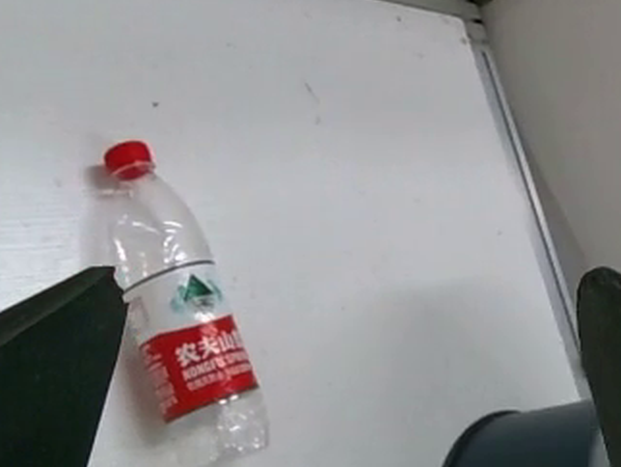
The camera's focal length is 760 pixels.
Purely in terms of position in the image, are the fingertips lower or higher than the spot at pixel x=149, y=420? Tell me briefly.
The fingertips are higher in the image.

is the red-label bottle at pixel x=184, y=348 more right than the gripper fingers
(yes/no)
No.

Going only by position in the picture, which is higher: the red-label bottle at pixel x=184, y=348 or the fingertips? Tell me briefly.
The fingertips are higher in the picture.

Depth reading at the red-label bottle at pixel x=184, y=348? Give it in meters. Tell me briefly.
Somewhere near 0.469 m.

